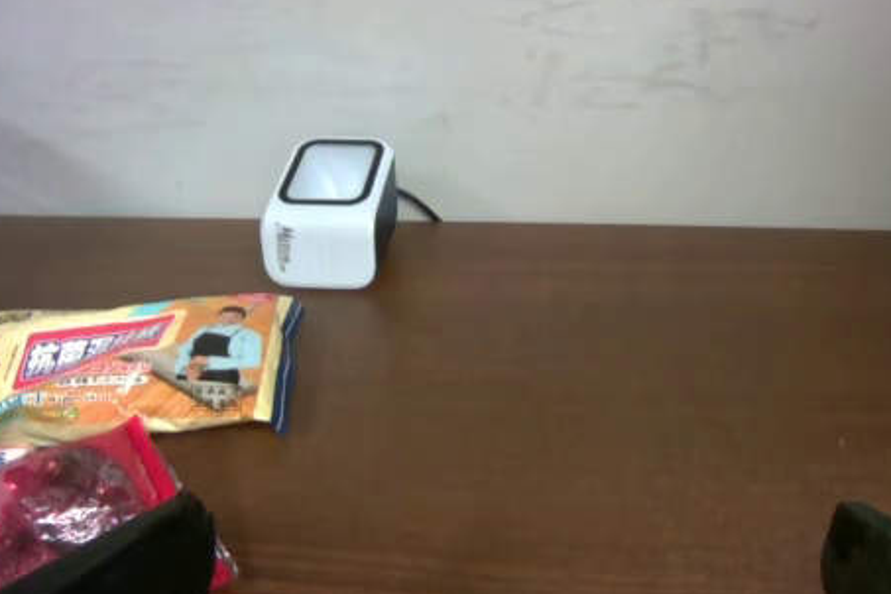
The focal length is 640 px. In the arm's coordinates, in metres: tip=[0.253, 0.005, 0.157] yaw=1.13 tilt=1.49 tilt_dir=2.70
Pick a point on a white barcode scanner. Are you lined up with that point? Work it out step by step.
White barcode scanner: at (327, 229)
Going straight down, the gripper lands: below the image
Gap right in the image ≈ -0.146 m
Gap up in the image ≈ 0.384 m
Image right, in the arm's axes = (cos(yaw), sin(yaw)) = (cos(1.13), sin(1.13)) = (0.427, 0.904)
Image up, in the arm's axes = (-sin(yaw), cos(yaw)) = (-0.904, 0.427)
Move = gap right × image right + gap up × image up = -0.146 × (0.427, 0.904) + 0.384 × (-0.904, 0.427) = (-0.409, 0.032) m
Goal = tip + move = (0.253, 0.005) + (-0.409, 0.032) = (-0.156, 0.037) m
Length of the move = √((-0.409)² + 0.032²) = 0.410 m
Lined up (within 0.02 m)? 0.410 ≥ 0.02, so no
